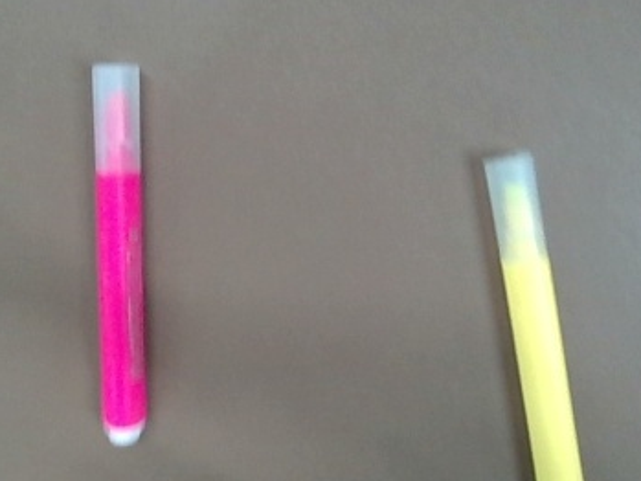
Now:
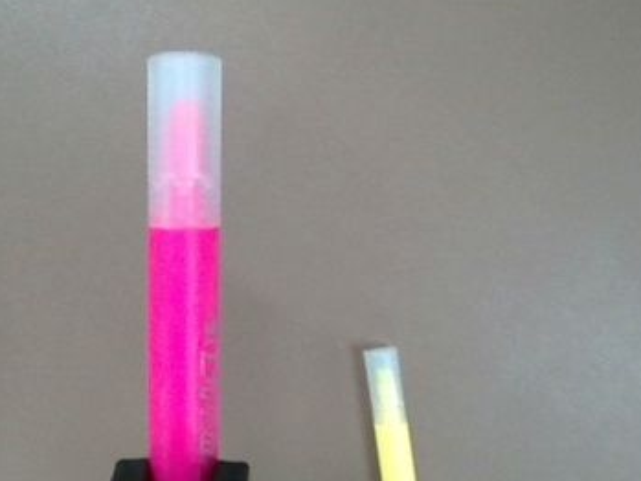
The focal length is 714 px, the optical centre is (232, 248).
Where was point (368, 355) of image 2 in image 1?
[490, 167]
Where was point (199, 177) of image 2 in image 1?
moved
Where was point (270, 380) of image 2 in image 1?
[355, 212]
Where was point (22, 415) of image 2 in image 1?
[31, 279]
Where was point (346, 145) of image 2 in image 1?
out of view
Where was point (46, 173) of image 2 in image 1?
out of view
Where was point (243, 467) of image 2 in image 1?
on the gripper
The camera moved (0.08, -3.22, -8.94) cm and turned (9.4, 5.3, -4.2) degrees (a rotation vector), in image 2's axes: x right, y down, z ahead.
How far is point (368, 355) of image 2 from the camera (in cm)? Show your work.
In image 1: (490, 167)
Lens distortion: small
Without the rotation = (490, 167) rotated by (-9.4, -5.3, 4.2) degrees = (418, 301)
Disparity in y = 301 − 355 = -54 px
Pixels from centre = 301 − 248 = 53 px
Depth = (focal length × move down − pixels from centre × move ahead) ÷ disparity = (714 × (-3.22) − 53 × (-8.94)) ÷ (-54) = (-2299.08 − (-473.82)) ÷ (-54) = -1825.26 ÷ (-54) = 33.8 cm
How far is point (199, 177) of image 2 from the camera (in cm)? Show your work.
In image 1: it moved, so can't triangulate
Depth ≈ 14.0 cm
